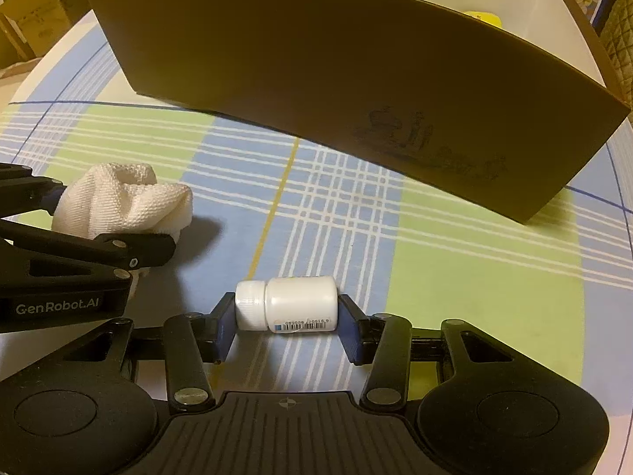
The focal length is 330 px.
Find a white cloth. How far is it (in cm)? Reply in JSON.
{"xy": [115, 197], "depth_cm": 14.4}
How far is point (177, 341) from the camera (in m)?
0.081
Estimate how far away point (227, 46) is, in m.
0.170
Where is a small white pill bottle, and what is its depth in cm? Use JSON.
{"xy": [279, 304], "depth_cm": 13.0}
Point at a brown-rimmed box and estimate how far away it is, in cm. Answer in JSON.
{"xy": [330, 32], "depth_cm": 13.5}
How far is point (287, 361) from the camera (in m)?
0.157
